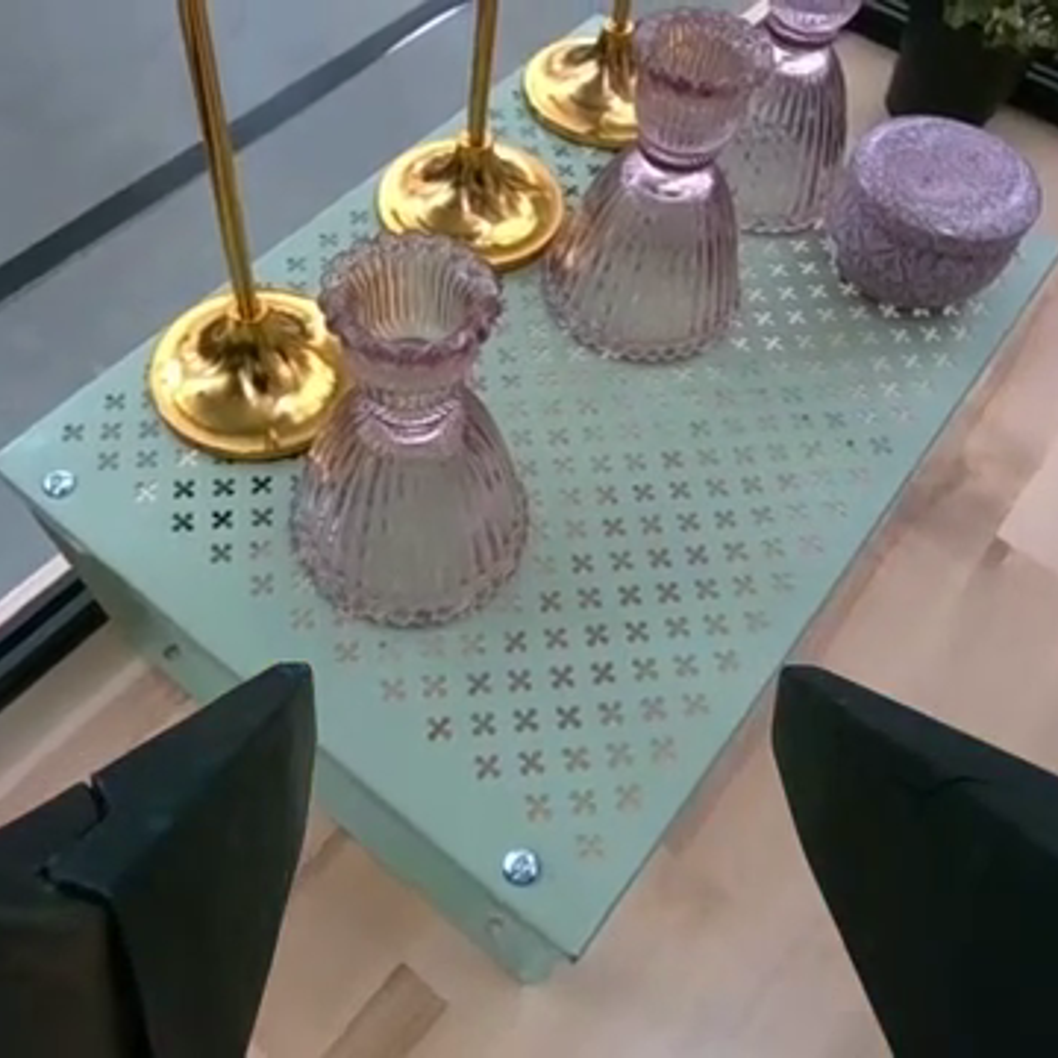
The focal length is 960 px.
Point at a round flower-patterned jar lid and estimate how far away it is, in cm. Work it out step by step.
Position in the image: (941, 177)
Edge pixels: (856, 148), (1033, 219)
Span in the image = sqrt((1033 - 856)^2 + (219 - 148)^2) = 191 px
Real span: about 5.9 cm
Distance from the camera = focal length * real span / span in the image = 960 * 5.9 / 191 = 29.7 cm
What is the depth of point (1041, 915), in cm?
6.5
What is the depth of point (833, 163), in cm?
34.1
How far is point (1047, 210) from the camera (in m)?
0.567
